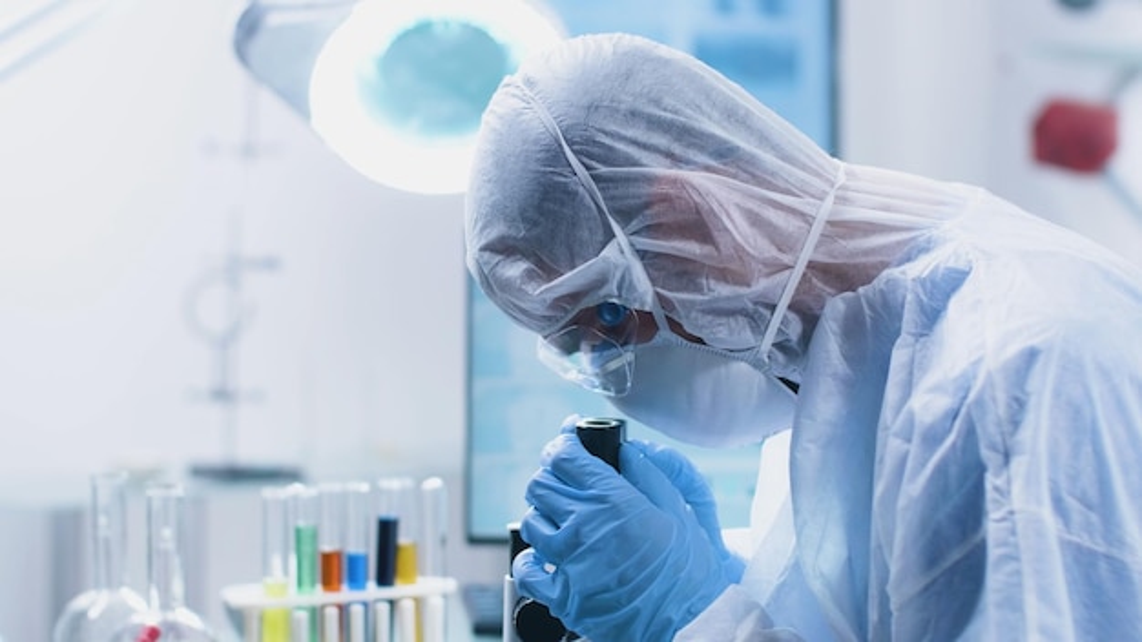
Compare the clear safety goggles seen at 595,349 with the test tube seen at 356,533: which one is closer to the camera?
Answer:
The clear safety goggles
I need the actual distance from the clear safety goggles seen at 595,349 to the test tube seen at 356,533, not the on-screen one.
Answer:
300 mm
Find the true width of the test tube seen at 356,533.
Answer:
15 mm
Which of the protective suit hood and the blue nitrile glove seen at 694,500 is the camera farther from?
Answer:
The blue nitrile glove
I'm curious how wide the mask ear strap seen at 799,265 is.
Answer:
7 mm
